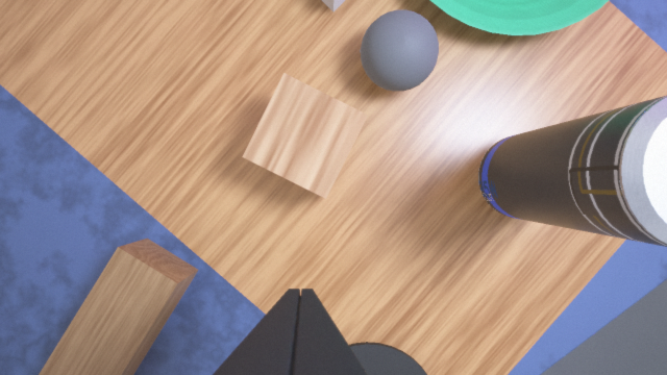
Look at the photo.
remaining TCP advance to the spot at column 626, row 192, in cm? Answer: ~1.4 cm
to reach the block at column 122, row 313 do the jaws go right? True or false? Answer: False
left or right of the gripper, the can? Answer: Right
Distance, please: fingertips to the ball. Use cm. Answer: ~14.3 cm
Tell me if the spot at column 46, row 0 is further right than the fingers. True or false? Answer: False
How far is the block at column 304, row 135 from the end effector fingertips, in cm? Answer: ~9.7 cm
